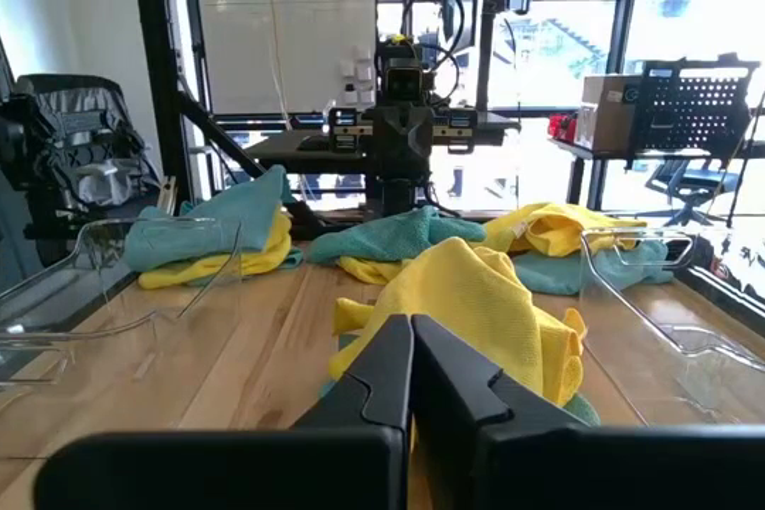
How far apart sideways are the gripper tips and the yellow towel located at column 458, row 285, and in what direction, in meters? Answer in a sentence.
To line the gripper up with the yellow towel located at column 458, row 285, it needs to move 0.055 m right.
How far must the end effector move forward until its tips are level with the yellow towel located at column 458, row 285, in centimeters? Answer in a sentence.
The along-axis distance from the fingertips to the yellow towel located at column 458, row 285 works out to 22.1 cm.
